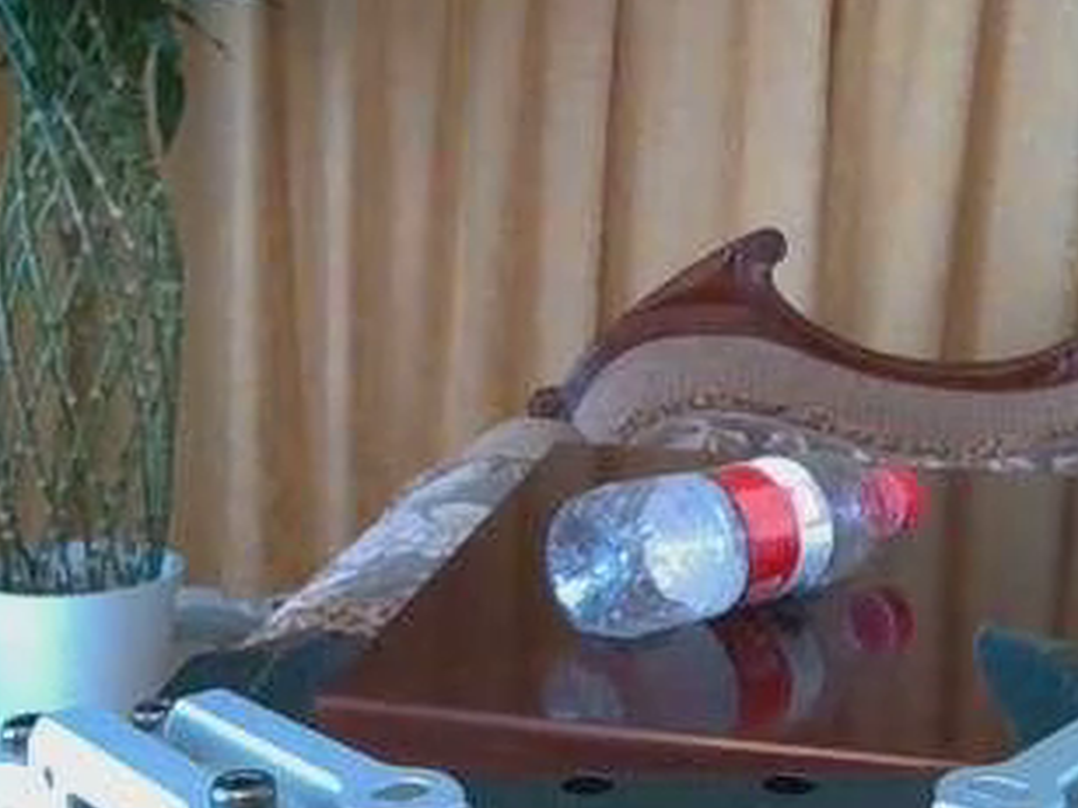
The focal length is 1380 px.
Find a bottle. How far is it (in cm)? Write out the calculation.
Position in the image: (656, 554)
Opposite edges: (724, 468), (747, 603)
Size in the image = √((747 - 724)² + (603 - 468)²) = 137 px
True size ≈ 5.7 cm
Distance = focal length · true size / size in the image = 1380 · 5.7 / 137 = 57.4 cm
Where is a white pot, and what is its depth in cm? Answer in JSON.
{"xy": [47, 648], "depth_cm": 200.7}
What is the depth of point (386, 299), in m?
2.681
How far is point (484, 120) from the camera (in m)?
2.611
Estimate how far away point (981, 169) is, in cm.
251.9
